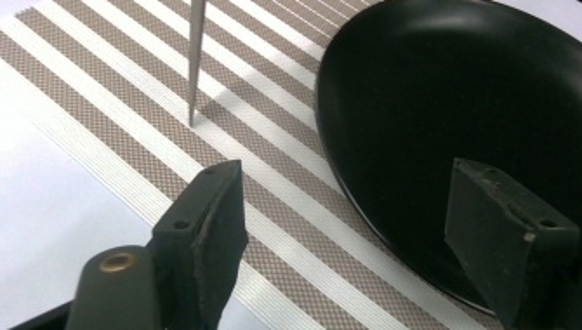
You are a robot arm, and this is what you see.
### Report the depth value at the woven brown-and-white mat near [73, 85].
Approx. 204 mm

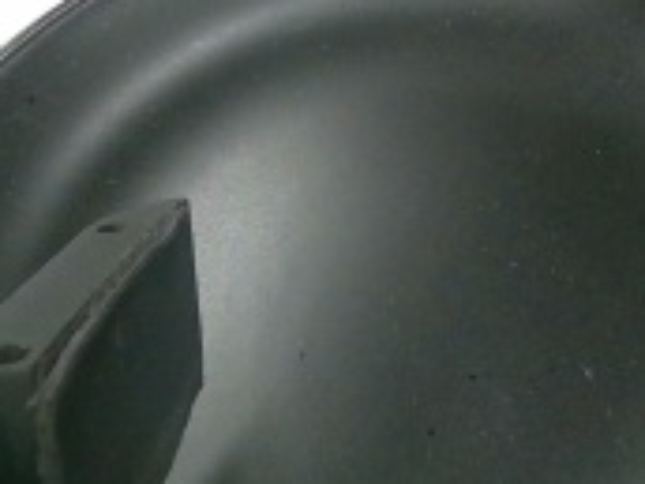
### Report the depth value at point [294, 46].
Approx. 179 mm

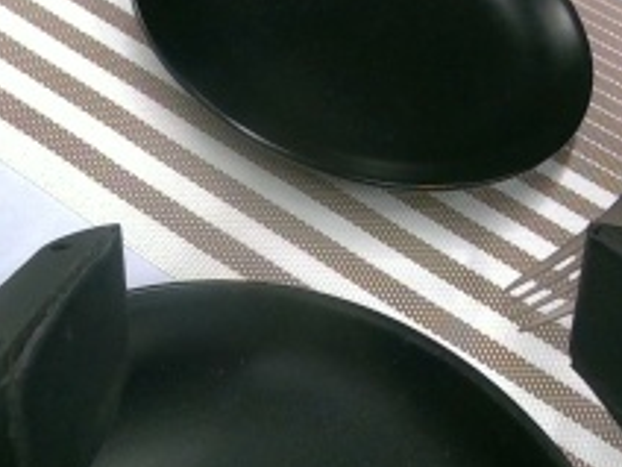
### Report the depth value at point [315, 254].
Approx. 238 mm

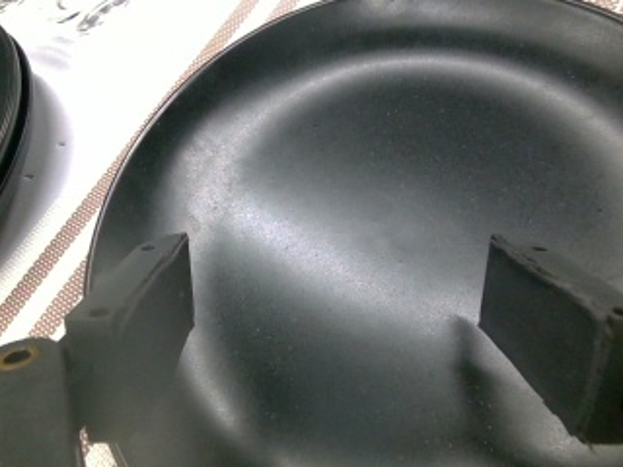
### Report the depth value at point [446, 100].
Approx. 165 mm

